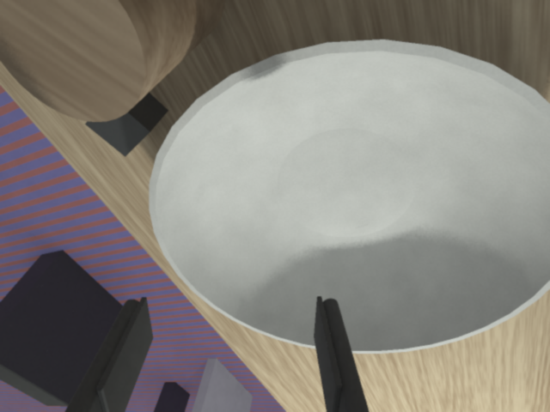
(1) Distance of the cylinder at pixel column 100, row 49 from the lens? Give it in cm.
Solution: The distance from the camera to the cylinder at pixel column 100, row 49 is 8 cm.
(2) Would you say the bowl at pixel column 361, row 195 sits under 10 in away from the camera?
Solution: yes
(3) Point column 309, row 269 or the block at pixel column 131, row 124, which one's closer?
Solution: Comparing the block at pixel column 131, row 124 and point column 309, row 269, the smaller distance from the camera belongs to the block at pixel column 131, row 124.
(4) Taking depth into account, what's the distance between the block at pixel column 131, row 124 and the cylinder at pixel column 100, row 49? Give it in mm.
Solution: The direct distance between the block at pixel column 131, row 124 and the cylinder at pixel column 100, row 49 works out to 80 mm.
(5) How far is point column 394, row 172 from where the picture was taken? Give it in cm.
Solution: From the viewpoint of this photo, point column 394, row 172 is 18 cm away.
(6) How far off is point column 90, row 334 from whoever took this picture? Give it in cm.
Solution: The camera is separated from point column 90, row 334 by 153 cm.
